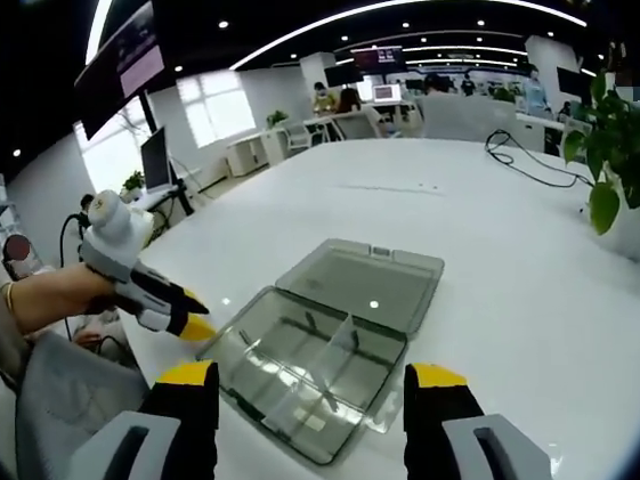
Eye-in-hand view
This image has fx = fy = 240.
Report the depth value at the spot at <204, 94>. -> 409 centimetres, roughly.
Report the depth value at the spot at <389, 240>. -> 36 centimetres, roughly.
Report the depth value at the spot at <260, 114>. -> 517 centimetres, roughly.
Report the depth value at the spot at <245, 310>. -> 24 centimetres, roughly.
Report the depth value at the spot at <467, 309>. -> 22 centimetres, roughly.
Report the depth value at the spot at <350, 423>. -> 15 centimetres, roughly.
How far off is the spot at <485, 338> from whoever took this picture? -> Roughly 18 centimetres.
